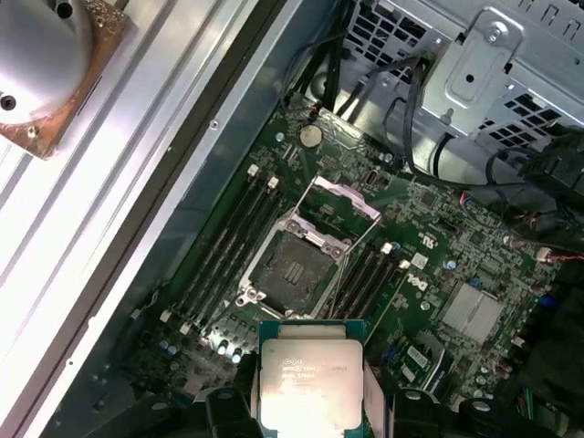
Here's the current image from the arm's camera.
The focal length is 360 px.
**Question:** closer to camera: the spot at pixel 213,90 or the square socket @ 294,270? Use a full sentence.
**Answer:** From the camera's viewpoint, the closer of the spot at pixel 213,90 and the square socket @ 294,270 is the spot at pixel 213,90.

**Question:** Would you say the green motherboard @ 430,247 lies more than 0.49 meters from where the camera is?
**Answer:** Nope.

**Question:** distance camera the spot at pixel 547,102
(in metres) Use a full sentence.
**Answer:** The camera depth at the spot at pixel 547,102 is 0.257 meters.

**Question:** If I'm looking through this camera, how far away is the spot at pixel 269,364 in metres? Use a full sentence.
**Answer:** The spot at pixel 269,364 is at a depth of 0.151 meters.

**Question:** Range to the spot at pixel 103,238 in metres? Use a full sentence.
**Answer:** The estimated depth of the spot at pixel 103,238 from the camera is 0.346 meters.

**Question:** I'd like to know the distance between the square socket @ 294,270 and the green motherboard @ 430,247. (in metres) Use a full sentence.
**Answer:** A straight line from the square socket @ 294,270 to the green motherboard @ 430,247 would be 0.128 meters long.

**Question:** what is distance between the spot at pixel 213,90 and the spot at pixel 103,238
(in metres) Use a full sentence.
**Answer:** The distance of the spot at pixel 213,90 from the spot at pixel 103,238 is about 0.234 meters.

